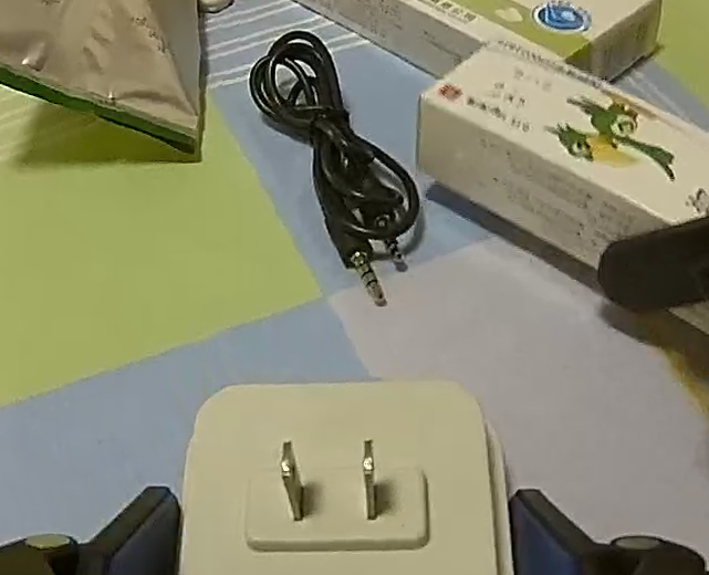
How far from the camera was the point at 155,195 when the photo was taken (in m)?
0.23

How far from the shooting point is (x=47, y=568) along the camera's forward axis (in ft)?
0.30

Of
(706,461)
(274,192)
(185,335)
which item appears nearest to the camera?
(706,461)

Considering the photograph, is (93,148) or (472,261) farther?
(93,148)

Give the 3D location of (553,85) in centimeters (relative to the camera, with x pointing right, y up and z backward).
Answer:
(5.2, 5.3, -20.9)

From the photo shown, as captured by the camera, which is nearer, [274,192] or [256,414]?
[256,414]

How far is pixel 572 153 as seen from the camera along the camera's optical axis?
7.58 inches

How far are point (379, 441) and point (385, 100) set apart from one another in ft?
0.44

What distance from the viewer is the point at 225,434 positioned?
0.510 ft

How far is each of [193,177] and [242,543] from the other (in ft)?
0.42

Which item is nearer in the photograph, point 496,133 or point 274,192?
point 496,133

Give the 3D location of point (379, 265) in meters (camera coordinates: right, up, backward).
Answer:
(0.007, 0.006, -0.215)

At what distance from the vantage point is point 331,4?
11.07 inches

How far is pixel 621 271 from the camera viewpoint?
0.18m

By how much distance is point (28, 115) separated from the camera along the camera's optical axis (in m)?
0.26

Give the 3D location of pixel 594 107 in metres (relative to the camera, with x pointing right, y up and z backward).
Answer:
(0.062, 0.046, -0.203)

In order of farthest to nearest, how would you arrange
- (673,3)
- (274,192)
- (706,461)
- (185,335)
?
(673,3)
(274,192)
(185,335)
(706,461)

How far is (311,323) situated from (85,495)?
0.228 feet

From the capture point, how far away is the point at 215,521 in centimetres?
14.2

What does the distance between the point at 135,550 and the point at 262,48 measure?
0.20 metres

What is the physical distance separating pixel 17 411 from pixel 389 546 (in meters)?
0.10

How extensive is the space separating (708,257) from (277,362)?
10.3cm

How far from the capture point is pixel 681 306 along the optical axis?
6.61 inches
